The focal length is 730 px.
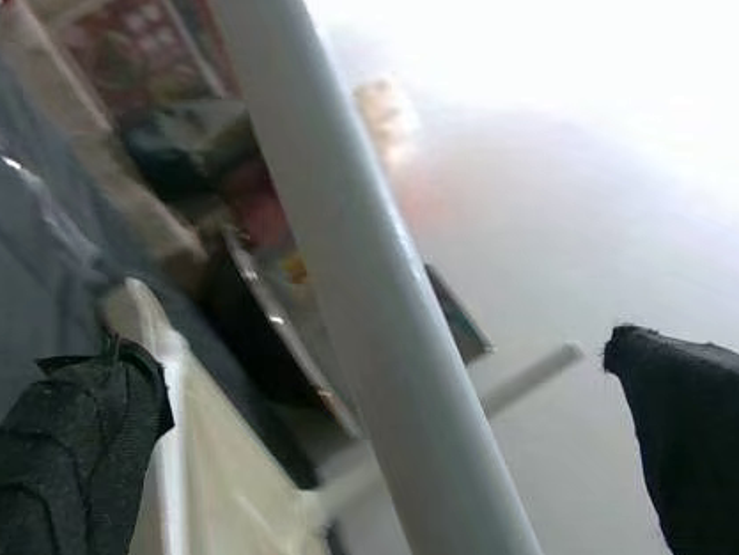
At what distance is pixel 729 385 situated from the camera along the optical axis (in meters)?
0.08

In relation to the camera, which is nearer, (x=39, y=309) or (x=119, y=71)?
(x=39, y=309)

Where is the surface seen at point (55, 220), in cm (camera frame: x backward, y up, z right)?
(-60.9, 4.8, -26.6)

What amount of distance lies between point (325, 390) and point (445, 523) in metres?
1.01

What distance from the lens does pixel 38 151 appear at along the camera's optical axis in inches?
26.39

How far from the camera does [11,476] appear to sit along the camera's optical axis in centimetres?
6.5

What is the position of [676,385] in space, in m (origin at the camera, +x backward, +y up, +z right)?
(-0.090, -0.013, 0.038)

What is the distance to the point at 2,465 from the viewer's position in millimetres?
66

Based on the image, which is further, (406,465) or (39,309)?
(39,309)

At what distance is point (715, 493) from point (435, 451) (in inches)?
1.37

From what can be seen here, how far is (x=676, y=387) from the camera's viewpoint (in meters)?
0.09

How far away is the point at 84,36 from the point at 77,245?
624 millimetres

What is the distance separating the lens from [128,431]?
89mm

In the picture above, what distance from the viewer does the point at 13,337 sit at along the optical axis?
1.433 ft

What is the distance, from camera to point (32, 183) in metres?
0.60

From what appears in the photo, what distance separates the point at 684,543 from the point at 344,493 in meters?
0.82

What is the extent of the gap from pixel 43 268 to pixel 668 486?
51.9 centimetres

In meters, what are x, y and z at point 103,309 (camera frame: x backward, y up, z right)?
(-0.610, -0.028, -0.226)

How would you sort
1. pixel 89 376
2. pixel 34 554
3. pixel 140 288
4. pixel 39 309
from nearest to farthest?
pixel 34 554
pixel 89 376
pixel 39 309
pixel 140 288

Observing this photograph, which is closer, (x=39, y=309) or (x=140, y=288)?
(x=39, y=309)

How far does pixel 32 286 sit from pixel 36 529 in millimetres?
481

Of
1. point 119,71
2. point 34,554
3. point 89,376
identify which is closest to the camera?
point 34,554

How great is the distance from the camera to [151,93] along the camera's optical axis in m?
1.19
